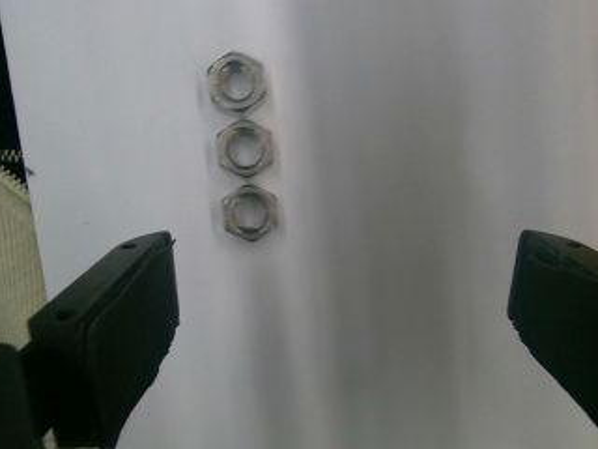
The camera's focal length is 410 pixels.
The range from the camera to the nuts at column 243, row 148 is 0.17 m.
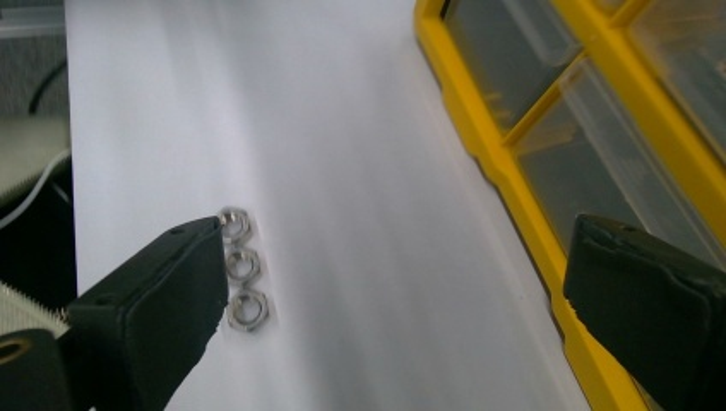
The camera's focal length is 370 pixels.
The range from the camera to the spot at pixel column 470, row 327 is 0.22 m.
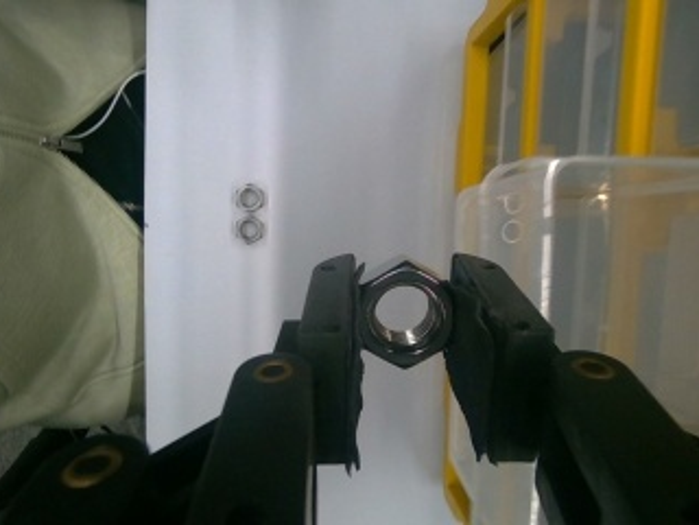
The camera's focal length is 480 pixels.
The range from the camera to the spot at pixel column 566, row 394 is 0.06 m.
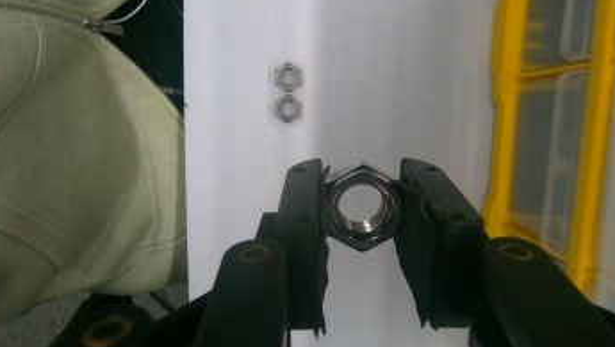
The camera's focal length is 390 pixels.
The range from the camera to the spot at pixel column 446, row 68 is 0.32 m.
